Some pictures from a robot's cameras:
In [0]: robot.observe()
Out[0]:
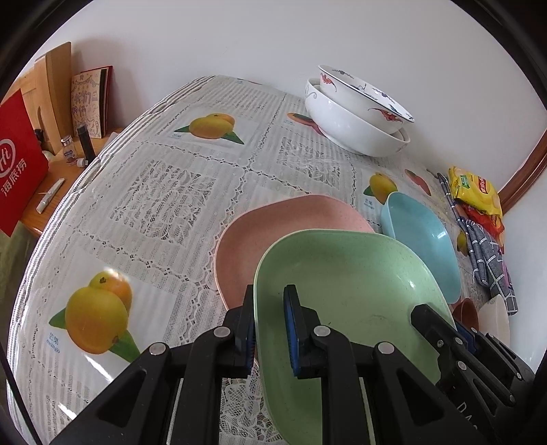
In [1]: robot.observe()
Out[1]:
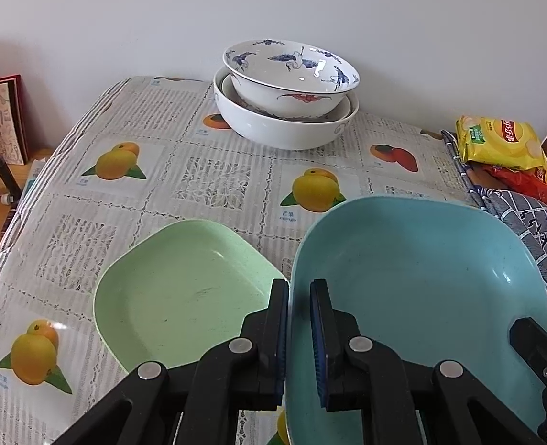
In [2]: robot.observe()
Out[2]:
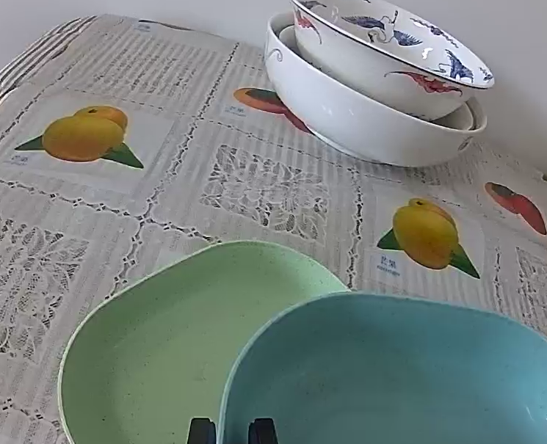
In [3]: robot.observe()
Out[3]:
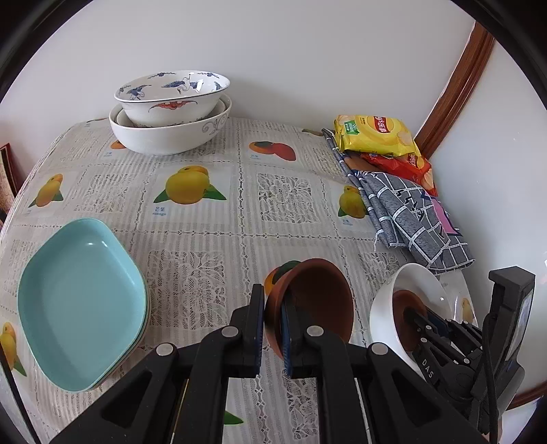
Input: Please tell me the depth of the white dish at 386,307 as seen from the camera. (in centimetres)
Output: The white dish at 386,307 sits about 16.5 cm away.
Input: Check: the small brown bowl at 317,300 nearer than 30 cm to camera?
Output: yes
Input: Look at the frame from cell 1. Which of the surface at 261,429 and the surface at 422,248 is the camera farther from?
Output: Farther: the surface at 261,429
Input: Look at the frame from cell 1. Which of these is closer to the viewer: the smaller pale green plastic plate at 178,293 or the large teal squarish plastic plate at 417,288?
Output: The large teal squarish plastic plate is closer.
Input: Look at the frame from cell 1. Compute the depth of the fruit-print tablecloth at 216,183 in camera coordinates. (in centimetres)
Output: Maybe 32.5 cm.
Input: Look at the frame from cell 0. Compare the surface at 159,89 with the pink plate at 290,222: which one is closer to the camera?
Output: Closer: the pink plate at 290,222
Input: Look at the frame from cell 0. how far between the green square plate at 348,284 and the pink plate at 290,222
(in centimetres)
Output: They're about 6.7 cm apart.
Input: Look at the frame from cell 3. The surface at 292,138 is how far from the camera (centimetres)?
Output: 38.6 cm or so.
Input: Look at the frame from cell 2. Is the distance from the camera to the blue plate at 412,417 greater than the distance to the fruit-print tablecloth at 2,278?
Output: no
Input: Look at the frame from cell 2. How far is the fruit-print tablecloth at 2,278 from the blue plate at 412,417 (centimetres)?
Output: Roughly 19.8 cm in a straight line.
